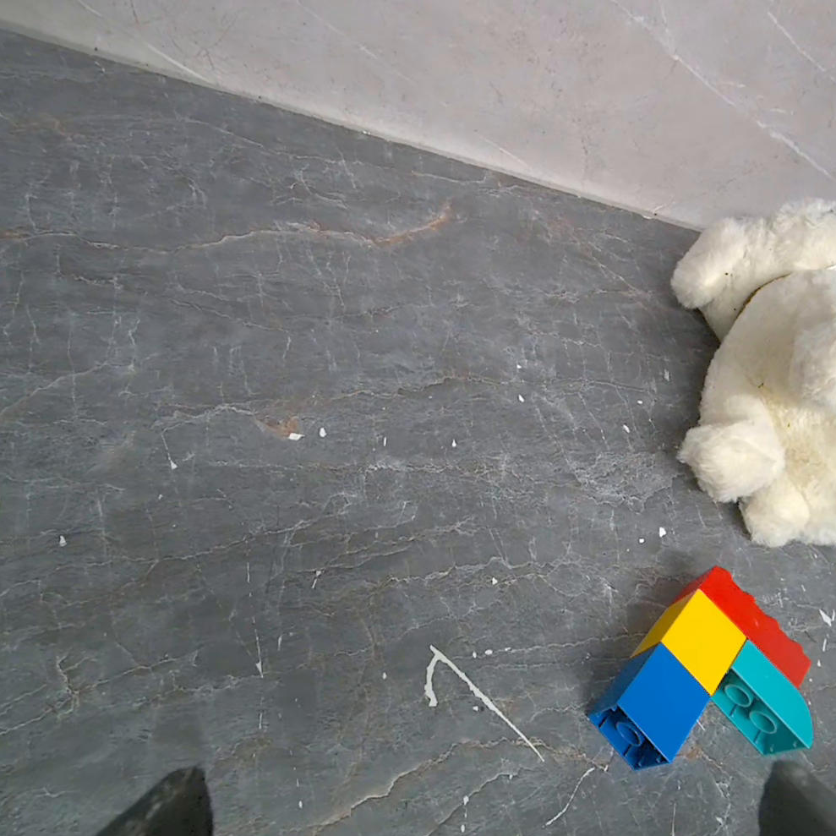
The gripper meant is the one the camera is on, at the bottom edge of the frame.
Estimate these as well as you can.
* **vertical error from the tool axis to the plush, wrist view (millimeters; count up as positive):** +7
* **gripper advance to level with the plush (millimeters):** 206
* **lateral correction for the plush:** right
